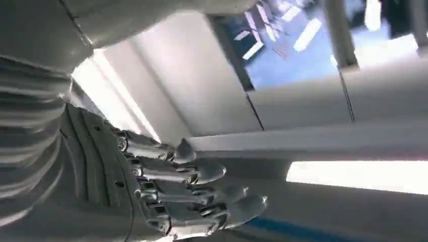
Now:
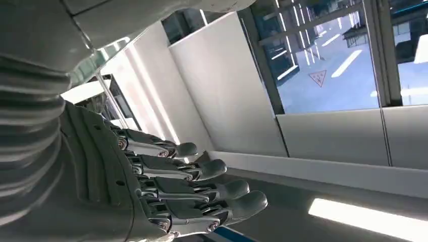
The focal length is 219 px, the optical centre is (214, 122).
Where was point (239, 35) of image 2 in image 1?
[200, 16]
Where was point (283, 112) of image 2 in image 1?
[253, 89]
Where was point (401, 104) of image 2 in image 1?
[358, 68]
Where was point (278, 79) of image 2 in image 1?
[245, 59]
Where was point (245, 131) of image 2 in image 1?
[220, 113]
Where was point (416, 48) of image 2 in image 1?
[364, 14]
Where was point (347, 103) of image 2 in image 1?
[311, 72]
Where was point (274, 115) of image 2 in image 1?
[245, 93]
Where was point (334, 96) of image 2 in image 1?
[299, 67]
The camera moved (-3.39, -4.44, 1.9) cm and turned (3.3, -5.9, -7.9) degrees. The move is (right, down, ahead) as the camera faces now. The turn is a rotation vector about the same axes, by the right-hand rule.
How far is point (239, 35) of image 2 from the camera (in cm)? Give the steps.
In image 1: (200, 16)
Lens distortion: small
Corrected for the turn = (200, 16) rotated by (-3.3, 5.9, 7.9) degrees = (236, 32)
Disparity in x = 236 − 239 = -3 px, too small to triangulate
Estimated depth ≈ 289.0 cm
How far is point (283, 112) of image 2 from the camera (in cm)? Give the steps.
In image 1: (253, 89)
Lens distortion: small
Corrected for the turn = (253, 89) rotated by (-3.3, 5.9, 7.9) degrees = (280, 108)
Disparity in y = 108 − 112 = -4 px, too small to triangulate
Estimated depth ≈ 299.9 cm
